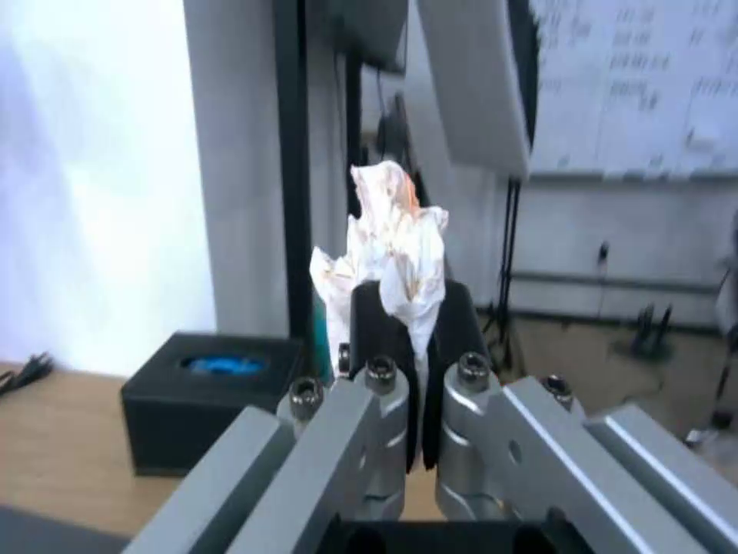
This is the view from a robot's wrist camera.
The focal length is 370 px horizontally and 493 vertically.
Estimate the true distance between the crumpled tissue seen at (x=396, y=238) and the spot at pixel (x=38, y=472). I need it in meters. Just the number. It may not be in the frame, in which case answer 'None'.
0.583

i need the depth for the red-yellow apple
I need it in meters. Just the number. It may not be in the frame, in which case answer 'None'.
None

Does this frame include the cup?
no

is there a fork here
no

